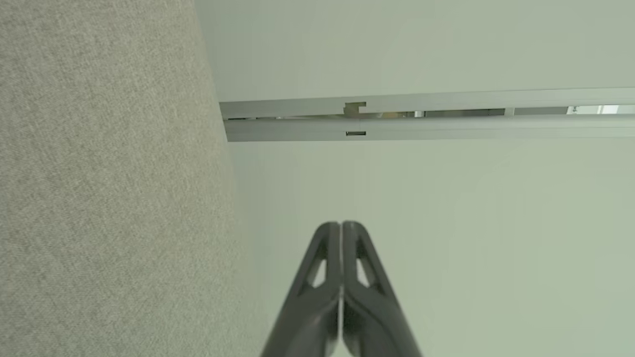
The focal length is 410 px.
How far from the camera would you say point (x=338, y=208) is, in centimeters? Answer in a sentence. The z-distance from the camera to point (x=338, y=208) is 80.4 cm.
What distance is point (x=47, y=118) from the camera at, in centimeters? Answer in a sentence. Point (x=47, y=118) has a depth from the camera of 18.5 cm.
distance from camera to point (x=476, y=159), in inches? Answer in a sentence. The distance between the lens and point (x=476, y=159) is 28.5 in.
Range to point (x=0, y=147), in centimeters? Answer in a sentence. The distance between the lens and point (x=0, y=147) is 16.1 cm.
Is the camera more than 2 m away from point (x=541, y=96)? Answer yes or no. No
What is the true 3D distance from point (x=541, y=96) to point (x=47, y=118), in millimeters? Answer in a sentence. The straight-line distance between point (x=541, y=96) and point (x=47, y=118) is 688 mm.
